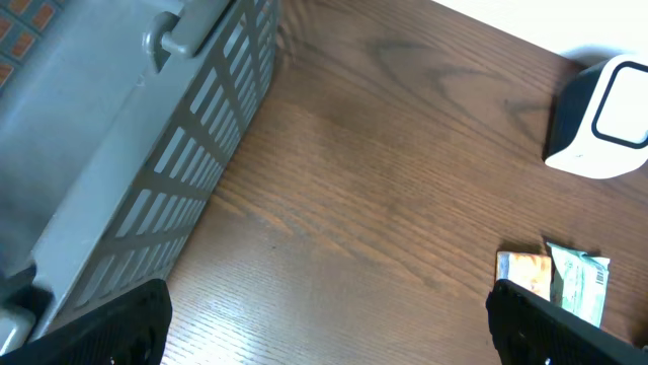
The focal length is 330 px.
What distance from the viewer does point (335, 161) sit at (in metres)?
0.386

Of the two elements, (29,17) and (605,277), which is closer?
(29,17)

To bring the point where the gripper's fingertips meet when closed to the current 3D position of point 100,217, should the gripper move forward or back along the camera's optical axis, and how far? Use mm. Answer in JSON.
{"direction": "forward", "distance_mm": 52}

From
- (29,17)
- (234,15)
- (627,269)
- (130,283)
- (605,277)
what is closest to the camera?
(234,15)

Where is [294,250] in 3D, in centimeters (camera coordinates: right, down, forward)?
(-3.6, 7.5, 36.7)

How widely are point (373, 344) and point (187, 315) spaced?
20.4cm

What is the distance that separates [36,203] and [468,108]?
504 millimetres

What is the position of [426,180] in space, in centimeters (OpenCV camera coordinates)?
(12.2, -0.3, 39.7)

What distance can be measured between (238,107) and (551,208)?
0.395 m

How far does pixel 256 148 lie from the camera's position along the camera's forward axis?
1.236ft

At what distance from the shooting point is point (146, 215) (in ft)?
0.630

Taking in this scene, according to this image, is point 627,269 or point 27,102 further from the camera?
point 627,269

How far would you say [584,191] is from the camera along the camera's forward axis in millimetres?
421

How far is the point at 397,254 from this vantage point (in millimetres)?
381

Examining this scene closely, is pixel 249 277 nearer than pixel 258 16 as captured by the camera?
No

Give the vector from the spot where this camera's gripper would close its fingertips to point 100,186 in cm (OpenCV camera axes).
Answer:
(-10.2, -3.2, 5.4)

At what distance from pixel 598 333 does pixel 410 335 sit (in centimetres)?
34.3

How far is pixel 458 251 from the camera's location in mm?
391

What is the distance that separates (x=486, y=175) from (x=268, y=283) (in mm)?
292

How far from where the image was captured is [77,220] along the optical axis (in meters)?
0.146

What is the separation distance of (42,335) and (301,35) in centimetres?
37.0

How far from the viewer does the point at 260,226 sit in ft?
1.201

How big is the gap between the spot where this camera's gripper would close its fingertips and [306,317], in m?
0.289

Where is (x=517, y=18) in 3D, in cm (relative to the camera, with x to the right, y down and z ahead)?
(24.5, -21.0, 41.5)

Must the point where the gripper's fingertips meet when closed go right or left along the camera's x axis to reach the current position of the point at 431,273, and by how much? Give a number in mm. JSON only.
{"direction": "right", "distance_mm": 125}

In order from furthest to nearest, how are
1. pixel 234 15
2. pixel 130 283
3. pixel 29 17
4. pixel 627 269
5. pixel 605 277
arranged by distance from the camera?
pixel 627 269
pixel 605 277
pixel 29 17
pixel 130 283
pixel 234 15

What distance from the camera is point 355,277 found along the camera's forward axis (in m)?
0.372
